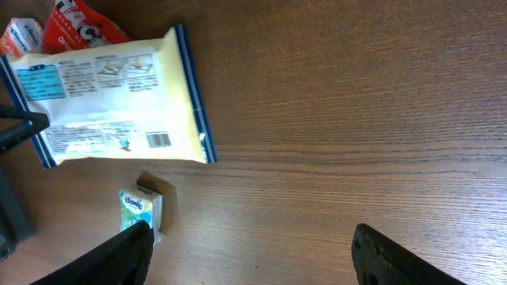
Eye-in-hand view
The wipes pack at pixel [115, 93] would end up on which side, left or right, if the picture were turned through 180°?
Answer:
Right
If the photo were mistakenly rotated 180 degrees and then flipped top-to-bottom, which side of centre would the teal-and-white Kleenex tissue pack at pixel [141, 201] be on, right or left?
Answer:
Right
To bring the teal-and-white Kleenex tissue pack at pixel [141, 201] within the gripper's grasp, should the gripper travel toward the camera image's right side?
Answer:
No
